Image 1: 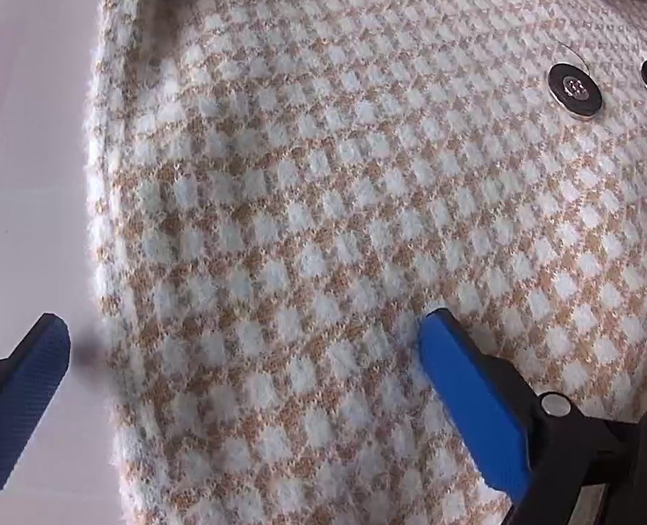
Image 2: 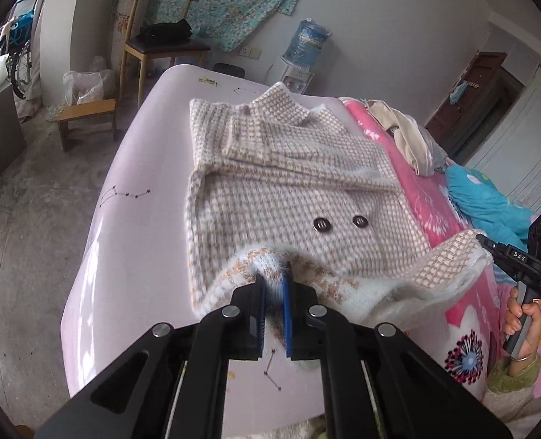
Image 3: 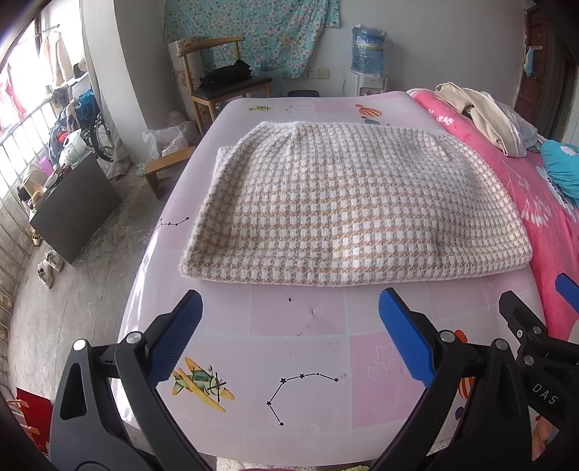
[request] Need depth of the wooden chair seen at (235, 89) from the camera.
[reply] 95.8 centimetres
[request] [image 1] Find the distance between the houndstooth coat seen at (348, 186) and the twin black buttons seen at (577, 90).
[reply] 10.7 centimetres
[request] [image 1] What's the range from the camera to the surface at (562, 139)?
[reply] 13.8 centimetres
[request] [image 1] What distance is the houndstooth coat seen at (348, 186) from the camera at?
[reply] 12.3 centimetres
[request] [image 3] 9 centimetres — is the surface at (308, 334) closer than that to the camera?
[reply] No
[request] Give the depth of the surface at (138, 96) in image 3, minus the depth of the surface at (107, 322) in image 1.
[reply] 87.6 centimetres
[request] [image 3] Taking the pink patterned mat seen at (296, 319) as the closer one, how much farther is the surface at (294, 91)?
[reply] 122.4 centimetres
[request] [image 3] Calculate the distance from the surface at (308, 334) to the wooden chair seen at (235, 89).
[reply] 116.6 centimetres
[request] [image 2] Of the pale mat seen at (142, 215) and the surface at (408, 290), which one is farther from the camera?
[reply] The pale mat seen at (142, 215)
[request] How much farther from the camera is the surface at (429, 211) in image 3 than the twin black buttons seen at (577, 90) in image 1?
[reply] 7.6 centimetres
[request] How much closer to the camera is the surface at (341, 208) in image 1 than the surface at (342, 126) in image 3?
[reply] 20.5 centimetres
